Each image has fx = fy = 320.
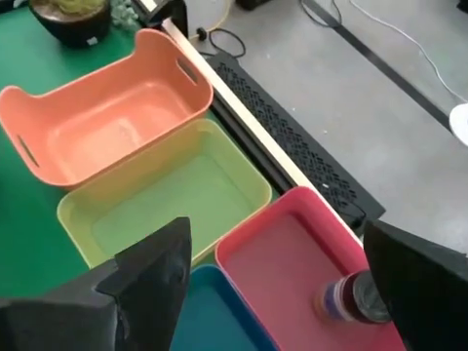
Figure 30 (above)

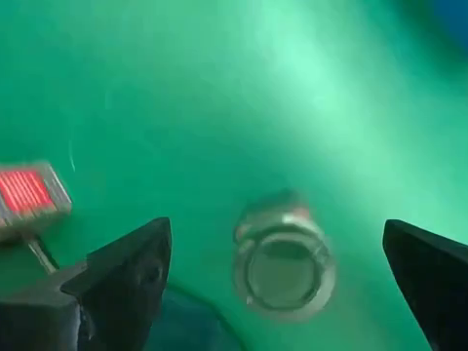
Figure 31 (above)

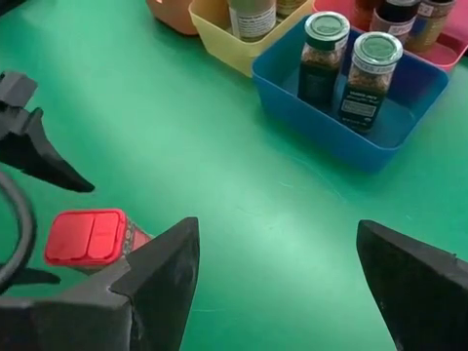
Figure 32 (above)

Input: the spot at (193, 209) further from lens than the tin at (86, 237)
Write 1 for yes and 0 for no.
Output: 1
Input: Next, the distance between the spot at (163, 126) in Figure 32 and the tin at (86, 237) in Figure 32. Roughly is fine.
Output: 19 centimeters
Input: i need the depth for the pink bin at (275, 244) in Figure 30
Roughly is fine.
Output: 37 centimeters
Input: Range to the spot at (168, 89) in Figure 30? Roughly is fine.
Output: 45 centimeters
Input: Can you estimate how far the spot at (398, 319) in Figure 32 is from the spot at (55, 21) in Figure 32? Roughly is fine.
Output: 67 centimeters
